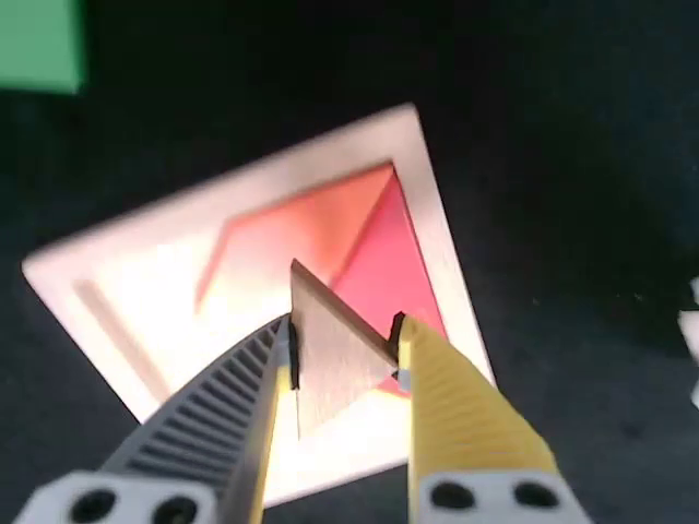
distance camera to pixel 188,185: 152 millimeters
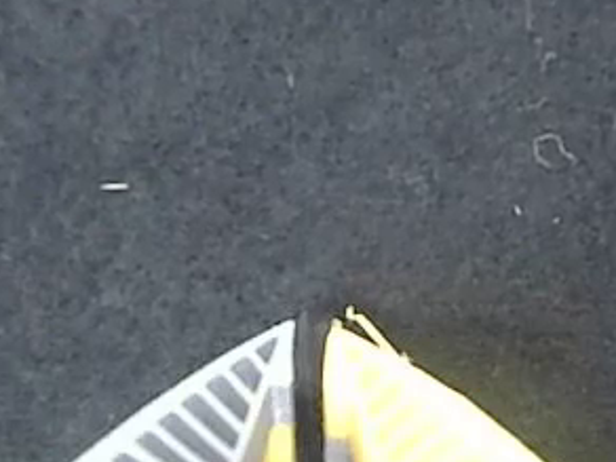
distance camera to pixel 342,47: 121 millimeters
